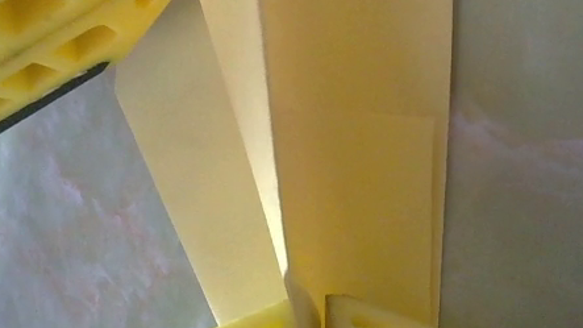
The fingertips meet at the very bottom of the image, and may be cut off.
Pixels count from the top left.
Alignment to the sheet near (344, 0), two components please: lateral and vertical. Give it in centimeters. right by 0.4 centimeters, up by 5.4 centimeters
Forward gap along the gripper's pointing direction between gripper tips and the sheet near (344, 0)? Give it in centimeters. roughly 1.5 centimeters
